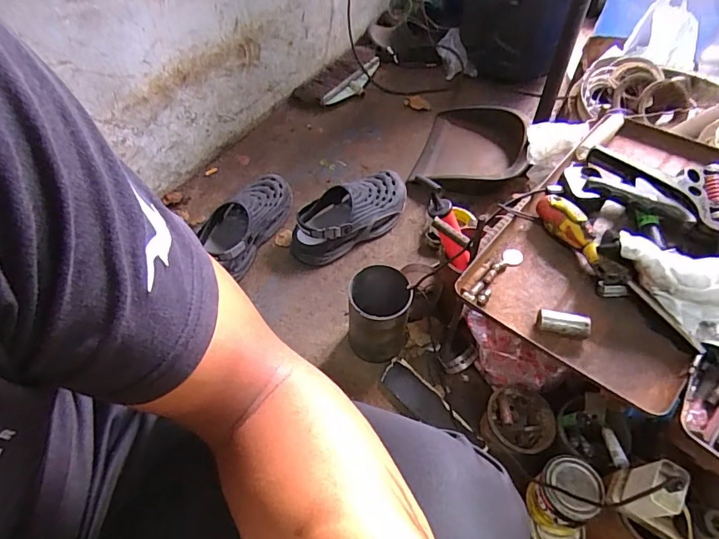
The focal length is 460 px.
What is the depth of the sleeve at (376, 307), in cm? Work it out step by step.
Edge pixels: (384, 264), (369, 362)
Actual size ≈ 16.2 cm
Size in pixels = √((384 − 369)² + (362 − 264)²) = 99 px
Distance from the camera = focal length × actual size ÷ size in pixels = 460 × 16.2 ÷ 99 = 75.3 cm
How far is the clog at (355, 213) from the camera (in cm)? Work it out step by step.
Edge pixels: (290, 247), (405, 186)
Actual size ≈ 26.9 cm
Size in pixels = √((405 − 290)² + (247 − 186)²) = 130 px
Distance from the camera = focal length × actual size ÷ size in pixels = 460 × 26.9 ÷ 130 = 95.2 cm
